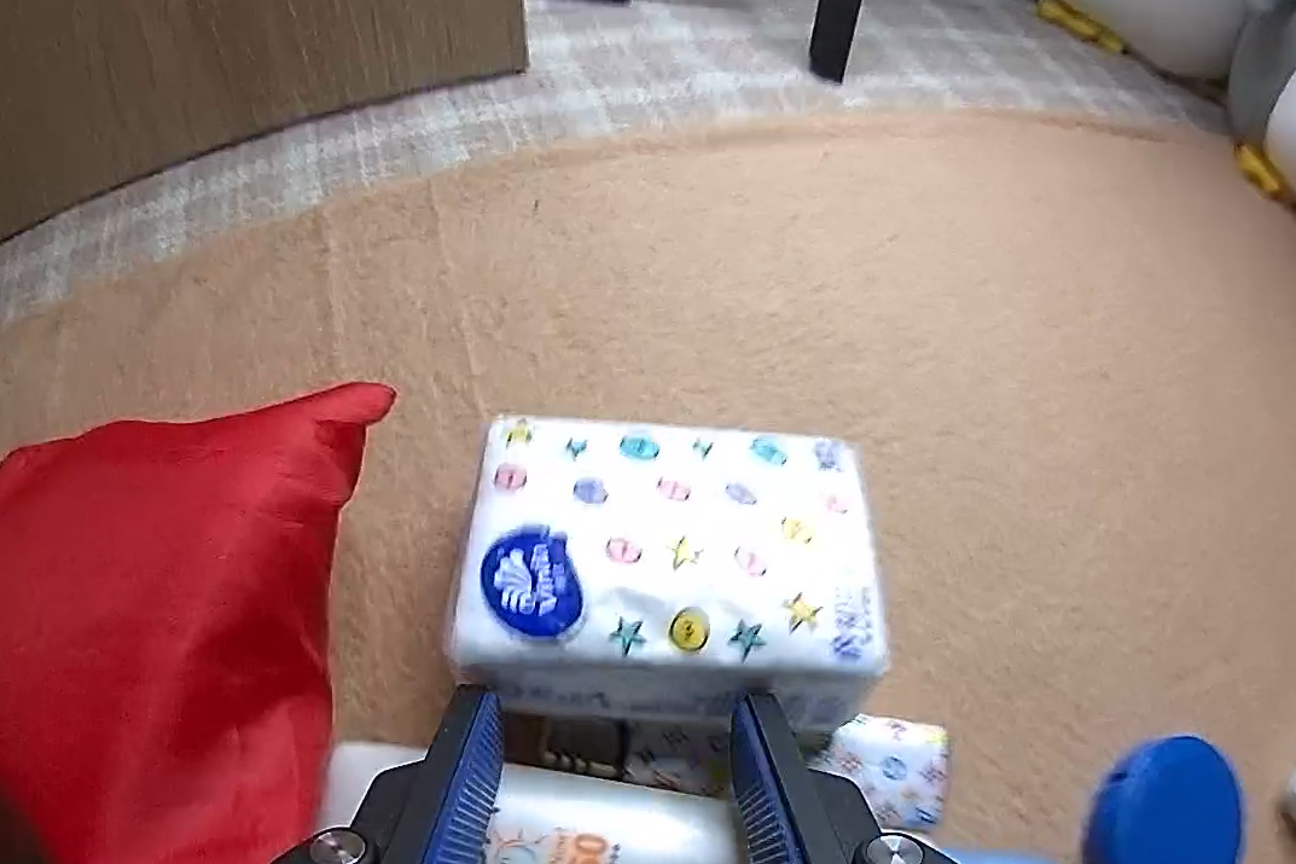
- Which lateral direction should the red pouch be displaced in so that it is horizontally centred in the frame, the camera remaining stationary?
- right
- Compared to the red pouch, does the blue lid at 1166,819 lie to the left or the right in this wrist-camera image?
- right
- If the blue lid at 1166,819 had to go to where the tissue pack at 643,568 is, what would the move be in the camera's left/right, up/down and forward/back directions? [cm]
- left by 13.7cm / up by 7.0cm / back by 0.9cm
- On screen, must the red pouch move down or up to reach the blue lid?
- down
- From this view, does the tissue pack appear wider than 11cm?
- no
